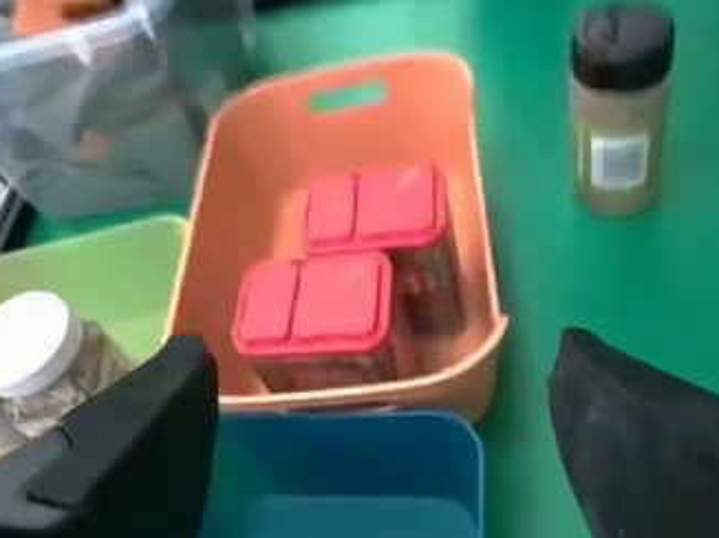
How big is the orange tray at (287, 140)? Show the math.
Physical size ≈ 16.3 cm
Edges: (192, 226), (487, 237)
Apparent size = √((487 - 192)² + (237 - 226)²) = 295 px
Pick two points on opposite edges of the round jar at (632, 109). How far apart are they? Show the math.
Physical size ≈ 4.2 cm
Edges: (572, 109), (667, 109)
Apparent size = 667 - 572 = 95 px
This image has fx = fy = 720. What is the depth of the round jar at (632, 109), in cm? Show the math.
Depth = focal length · physical size / apparent size = 720 · 4.2 / 95 = 31.8 cm
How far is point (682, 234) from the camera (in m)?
0.368
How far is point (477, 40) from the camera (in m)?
0.521
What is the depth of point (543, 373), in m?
0.342
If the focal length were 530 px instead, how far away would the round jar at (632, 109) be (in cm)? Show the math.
Depth = focal length · physical size / apparent size = 530 · 4.2 / 95 = 23.4 cm
